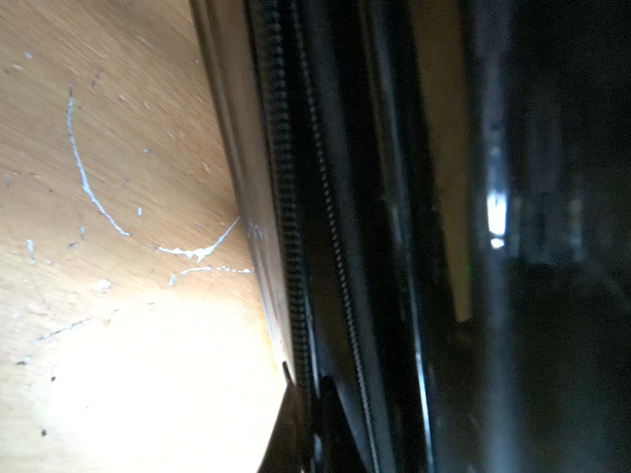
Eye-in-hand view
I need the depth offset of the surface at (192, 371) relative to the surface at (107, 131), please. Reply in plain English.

The gap is 0.036 m.

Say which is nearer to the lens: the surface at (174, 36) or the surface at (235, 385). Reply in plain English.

The surface at (174, 36), by the look of it.

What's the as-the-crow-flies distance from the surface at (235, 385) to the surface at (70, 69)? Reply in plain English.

About 0.193 m, straight-line.

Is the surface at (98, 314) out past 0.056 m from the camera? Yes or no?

Yes.

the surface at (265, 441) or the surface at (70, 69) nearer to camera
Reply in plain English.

The surface at (70, 69), I think.

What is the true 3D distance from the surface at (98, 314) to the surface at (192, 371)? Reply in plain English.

approx 0.063 m

